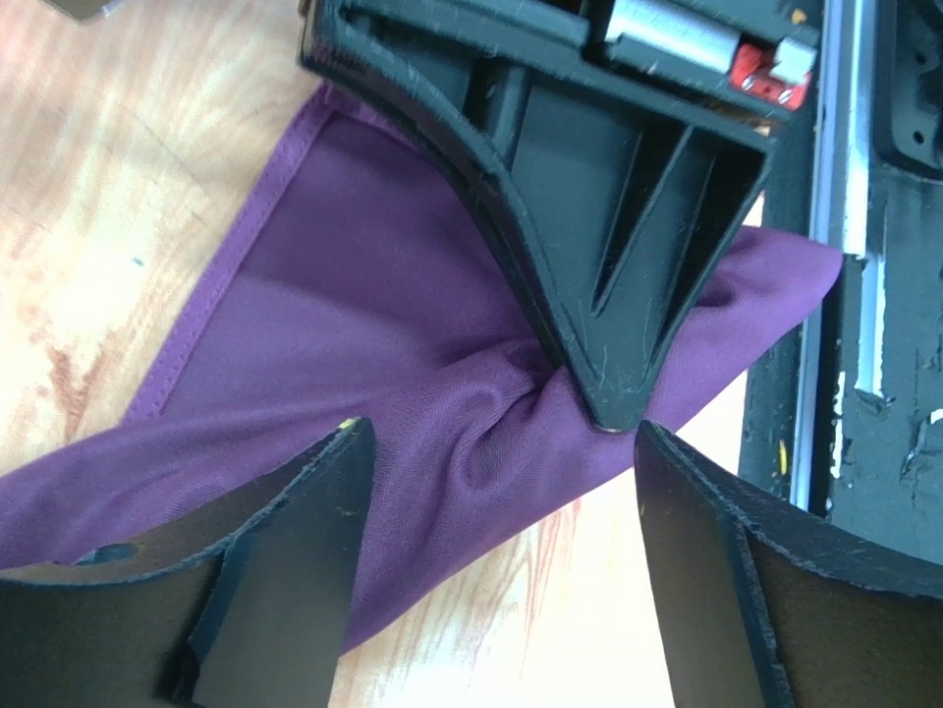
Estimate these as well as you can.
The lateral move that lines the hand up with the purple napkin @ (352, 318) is five centimetres left.
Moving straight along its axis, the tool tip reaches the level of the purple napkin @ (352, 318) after five centimetres.
